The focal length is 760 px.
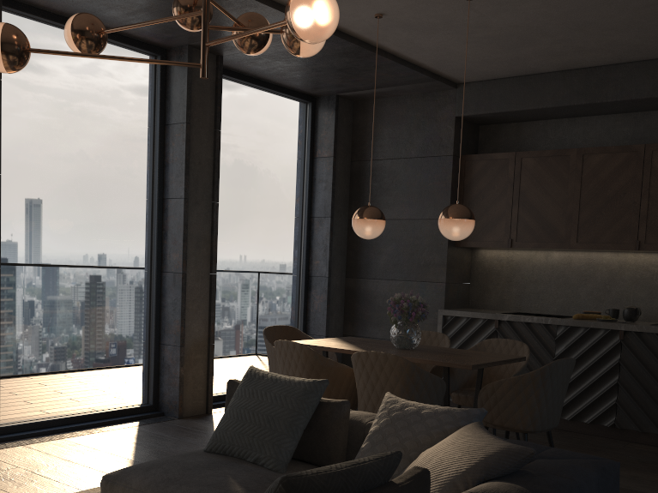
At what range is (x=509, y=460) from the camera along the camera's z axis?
261 cm

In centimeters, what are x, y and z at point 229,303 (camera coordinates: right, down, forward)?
(-92, 52, 700)

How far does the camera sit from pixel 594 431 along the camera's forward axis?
6.17 metres

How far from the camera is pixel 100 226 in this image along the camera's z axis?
5.91 metres

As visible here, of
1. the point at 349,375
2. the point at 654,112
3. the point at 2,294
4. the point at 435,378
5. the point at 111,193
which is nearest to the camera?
the point at 435,378

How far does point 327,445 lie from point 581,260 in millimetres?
4230

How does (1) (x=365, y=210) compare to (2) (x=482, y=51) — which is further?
(2) (x=482, y=51)

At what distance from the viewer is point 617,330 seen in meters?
6.11

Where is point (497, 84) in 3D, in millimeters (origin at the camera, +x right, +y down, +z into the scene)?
(1510, -1442, 7004)

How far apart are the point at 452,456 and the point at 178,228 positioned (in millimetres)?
3952

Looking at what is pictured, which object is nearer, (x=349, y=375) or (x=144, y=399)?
(x=349, y=375)

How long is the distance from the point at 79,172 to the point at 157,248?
0.89 metres

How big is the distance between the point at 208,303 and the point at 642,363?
3.58 metres

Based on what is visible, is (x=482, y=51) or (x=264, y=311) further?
(x=264, y=311)

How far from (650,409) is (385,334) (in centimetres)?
264

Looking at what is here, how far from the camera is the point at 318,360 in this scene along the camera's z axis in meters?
4.60

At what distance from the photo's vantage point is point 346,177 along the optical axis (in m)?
7.92

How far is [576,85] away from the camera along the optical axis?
21.5 ft

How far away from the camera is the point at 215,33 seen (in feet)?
19.4

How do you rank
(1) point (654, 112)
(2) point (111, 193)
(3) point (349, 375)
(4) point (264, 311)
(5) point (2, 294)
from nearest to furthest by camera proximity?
(3) point (349, 375)
(5) point (2, 294)
(2) point (111, 193)
(1) point (654, 112)
(4) point (264, 311)

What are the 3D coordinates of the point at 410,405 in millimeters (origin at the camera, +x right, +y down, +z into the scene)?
(361, 704, 3295)

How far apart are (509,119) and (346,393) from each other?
3.67m

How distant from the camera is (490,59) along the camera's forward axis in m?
6.41
